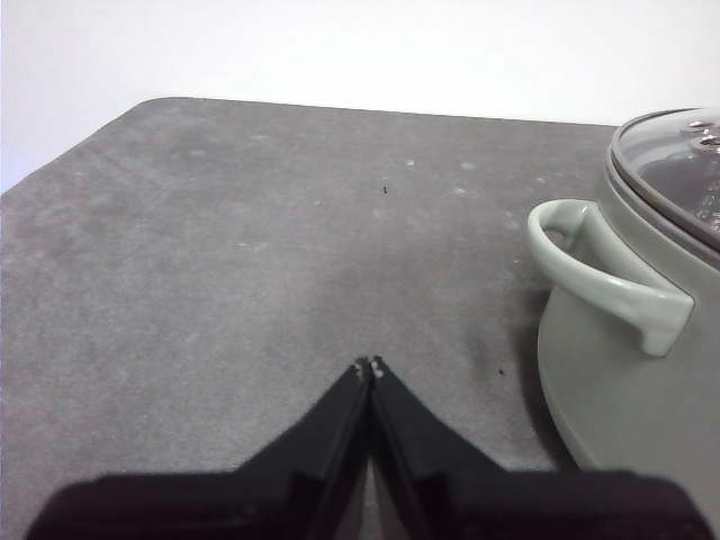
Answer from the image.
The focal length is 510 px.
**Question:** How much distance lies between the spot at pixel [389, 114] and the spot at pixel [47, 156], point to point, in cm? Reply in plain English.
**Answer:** The real-world distance between the spot at pixel [389, 114] and the spot at pixel [47, 156] is approximately 51.9 centimeters.

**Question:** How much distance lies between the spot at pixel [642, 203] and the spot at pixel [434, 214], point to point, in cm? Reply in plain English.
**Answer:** The real-world distance between the spot at pixel [642, 203] and the spot at pixel [434, 214] is approximately 28.6 centimeters.

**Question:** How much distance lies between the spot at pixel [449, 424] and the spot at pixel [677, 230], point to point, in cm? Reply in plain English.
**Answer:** The real-world distance between the spot at pixel [449, 424] and the spot at pixel [677, 230] is approximately 14.8 centimeters.

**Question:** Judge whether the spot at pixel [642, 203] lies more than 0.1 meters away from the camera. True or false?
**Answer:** true

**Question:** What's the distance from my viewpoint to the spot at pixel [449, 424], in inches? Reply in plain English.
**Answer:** Measured from the camera, the spot at pixel [449, 424] is 10.5 inches away.

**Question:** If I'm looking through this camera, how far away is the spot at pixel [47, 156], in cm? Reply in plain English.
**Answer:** The spot at pixel [47, 156] sits 77.5 centimeters from the camera.

